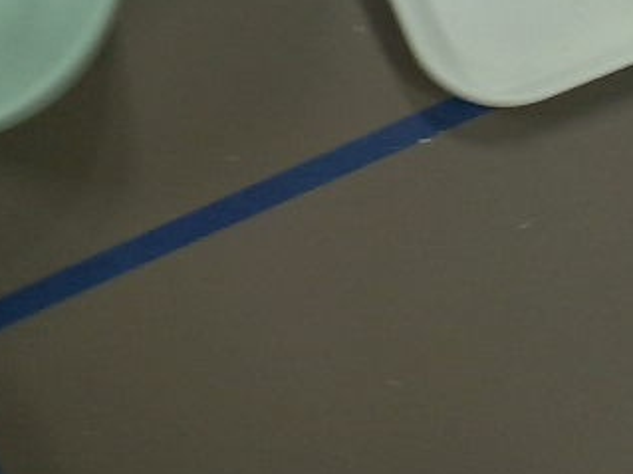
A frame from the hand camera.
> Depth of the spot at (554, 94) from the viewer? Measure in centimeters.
Somewhere near 33.2 cm.
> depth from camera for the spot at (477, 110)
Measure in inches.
I'd estimate 13.0 in.
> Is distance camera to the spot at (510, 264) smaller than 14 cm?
no
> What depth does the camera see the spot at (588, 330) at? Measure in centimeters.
Roughly 32.6 cm from the viewpoint.
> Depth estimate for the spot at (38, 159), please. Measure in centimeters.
32.1 cm, roughly.
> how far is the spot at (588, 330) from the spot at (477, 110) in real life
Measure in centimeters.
About 8.7 cm, straight-line.
